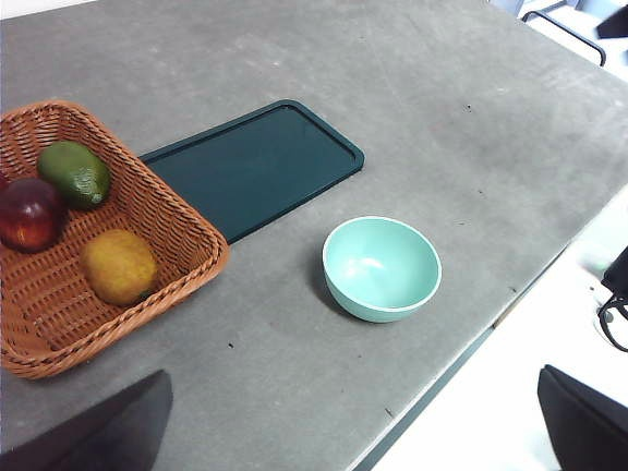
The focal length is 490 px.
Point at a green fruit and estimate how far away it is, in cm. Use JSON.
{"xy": [75, 176], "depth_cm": 47.7}
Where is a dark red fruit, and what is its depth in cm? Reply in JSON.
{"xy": [29, 214], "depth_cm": 43.8}
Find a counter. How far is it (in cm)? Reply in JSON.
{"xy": [458, 121], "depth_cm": 76.0}
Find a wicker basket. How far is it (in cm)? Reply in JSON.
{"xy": [186, 224], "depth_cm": 46.5}
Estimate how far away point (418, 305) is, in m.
0.47
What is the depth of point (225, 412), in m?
0.42
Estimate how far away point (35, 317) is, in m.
0.43
